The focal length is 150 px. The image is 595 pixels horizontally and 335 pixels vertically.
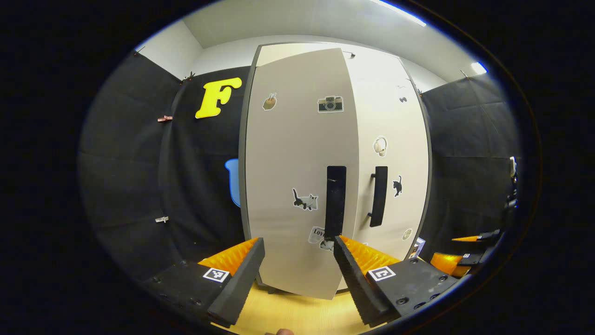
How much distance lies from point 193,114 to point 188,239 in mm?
923

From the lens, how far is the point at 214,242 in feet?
2.339

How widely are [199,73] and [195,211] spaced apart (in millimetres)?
1206

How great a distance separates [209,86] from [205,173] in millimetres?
672

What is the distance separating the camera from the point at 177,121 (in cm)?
69.3

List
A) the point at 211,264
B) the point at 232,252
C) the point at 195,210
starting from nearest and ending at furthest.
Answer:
the point at 211,264
the point at 232,252
the point at 195,210

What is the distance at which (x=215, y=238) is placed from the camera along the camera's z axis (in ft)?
2.345

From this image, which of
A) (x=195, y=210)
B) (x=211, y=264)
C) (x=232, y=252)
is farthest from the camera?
(x=195, y=210)

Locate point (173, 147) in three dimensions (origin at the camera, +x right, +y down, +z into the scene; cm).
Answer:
(-78.2, -14.7, 68.7)

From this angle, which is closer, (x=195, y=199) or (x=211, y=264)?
(x=211, y=264)

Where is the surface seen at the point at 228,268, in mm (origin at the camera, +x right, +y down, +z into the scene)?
(-51, 83, 76)

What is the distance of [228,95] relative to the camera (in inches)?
28.94

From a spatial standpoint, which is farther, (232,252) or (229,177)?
(229,177)

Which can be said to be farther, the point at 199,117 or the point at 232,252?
the point at 199,117

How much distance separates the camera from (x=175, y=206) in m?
0.662

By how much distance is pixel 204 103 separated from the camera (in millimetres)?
728

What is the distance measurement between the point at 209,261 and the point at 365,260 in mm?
122

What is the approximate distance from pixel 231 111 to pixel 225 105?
0.070 m

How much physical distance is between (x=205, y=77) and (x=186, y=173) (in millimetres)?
799

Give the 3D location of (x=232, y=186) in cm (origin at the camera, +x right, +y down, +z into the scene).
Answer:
(-34.2, 10.8, 72.1)

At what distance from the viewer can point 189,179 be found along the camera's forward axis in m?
0.702

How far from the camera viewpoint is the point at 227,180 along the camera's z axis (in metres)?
0.720

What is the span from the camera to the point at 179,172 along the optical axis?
27.33 inches
